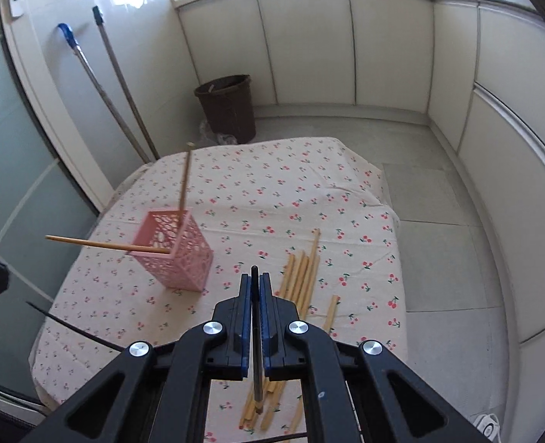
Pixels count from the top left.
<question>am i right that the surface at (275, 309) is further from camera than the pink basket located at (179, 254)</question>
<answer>No</answer>
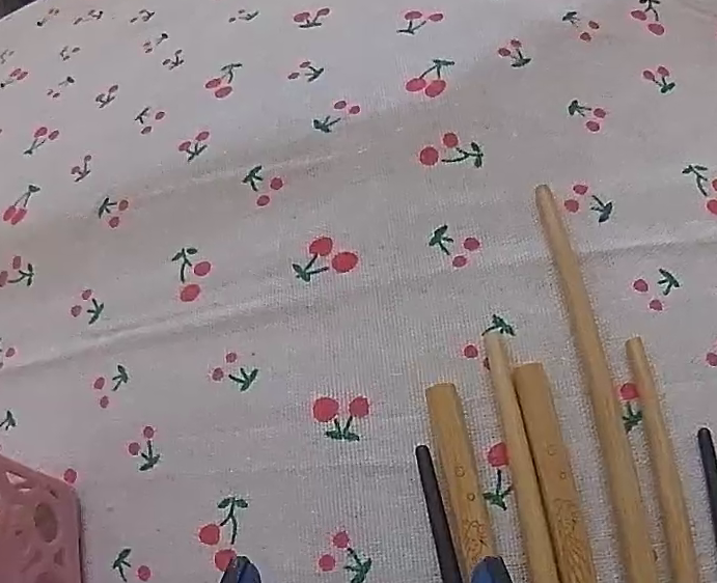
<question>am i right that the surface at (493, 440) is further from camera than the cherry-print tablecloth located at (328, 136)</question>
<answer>No</answer>
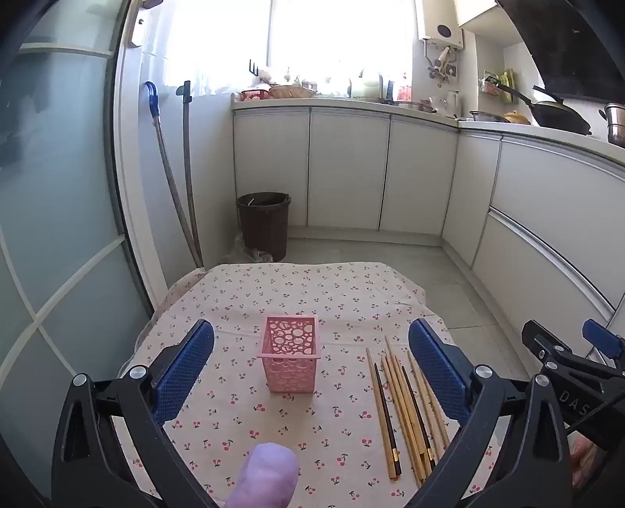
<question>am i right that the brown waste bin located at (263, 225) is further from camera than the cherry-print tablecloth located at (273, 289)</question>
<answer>Yes</answer>
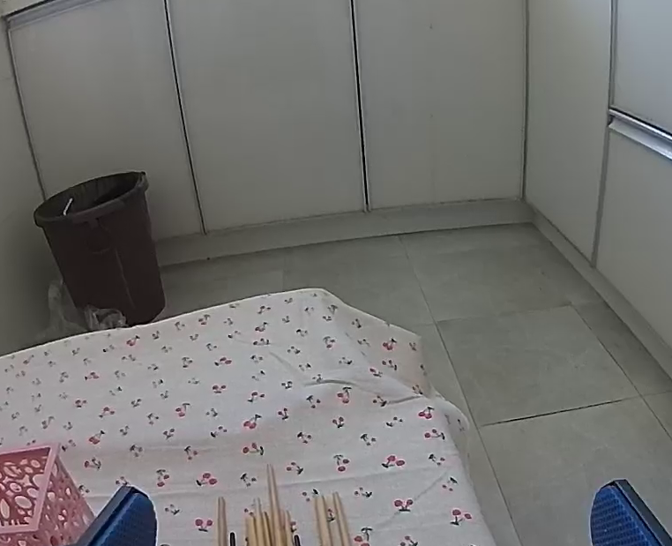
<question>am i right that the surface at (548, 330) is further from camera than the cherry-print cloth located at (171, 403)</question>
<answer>Yes</answer>
